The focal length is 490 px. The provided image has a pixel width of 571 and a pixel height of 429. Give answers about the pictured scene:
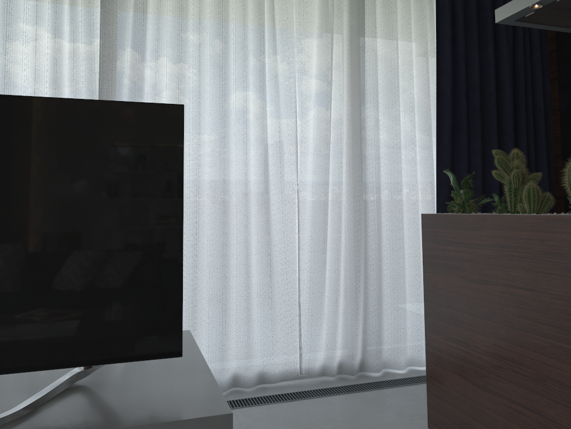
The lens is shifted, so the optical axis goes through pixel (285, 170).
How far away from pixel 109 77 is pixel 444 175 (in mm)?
2088

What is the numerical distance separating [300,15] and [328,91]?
1.64 ft

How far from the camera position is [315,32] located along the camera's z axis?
3054 mm

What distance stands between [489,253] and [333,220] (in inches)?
47.6

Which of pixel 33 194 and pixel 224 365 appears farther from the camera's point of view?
pixel 224 365

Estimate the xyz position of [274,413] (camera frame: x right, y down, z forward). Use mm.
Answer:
(-56, 1183, 2406)

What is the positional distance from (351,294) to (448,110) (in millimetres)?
1323

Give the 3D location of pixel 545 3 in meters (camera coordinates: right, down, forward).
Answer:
(1.04, -0.67, 1.97)

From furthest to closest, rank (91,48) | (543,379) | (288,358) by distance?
(288,358)
(91,48)
(543,379)

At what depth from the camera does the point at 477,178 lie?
3.21 metres

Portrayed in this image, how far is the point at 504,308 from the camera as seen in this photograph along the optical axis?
1790 millimetres

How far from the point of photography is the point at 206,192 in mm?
2768

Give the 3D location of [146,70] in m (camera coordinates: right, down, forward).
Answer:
(-0.77, -0.55, 2.73)

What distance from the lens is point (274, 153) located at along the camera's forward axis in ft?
9.46

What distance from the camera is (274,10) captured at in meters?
2.95

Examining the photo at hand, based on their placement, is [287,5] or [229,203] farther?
[287,5]

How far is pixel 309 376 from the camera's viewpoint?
2.89m

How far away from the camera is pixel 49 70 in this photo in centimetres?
258

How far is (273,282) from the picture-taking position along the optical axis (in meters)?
2.79

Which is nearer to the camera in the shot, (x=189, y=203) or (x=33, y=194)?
(x=33, y=194)

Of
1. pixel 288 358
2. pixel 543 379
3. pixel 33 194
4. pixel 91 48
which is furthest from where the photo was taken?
pixel 288 358

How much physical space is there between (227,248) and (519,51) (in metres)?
2.39

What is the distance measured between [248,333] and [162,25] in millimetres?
1777
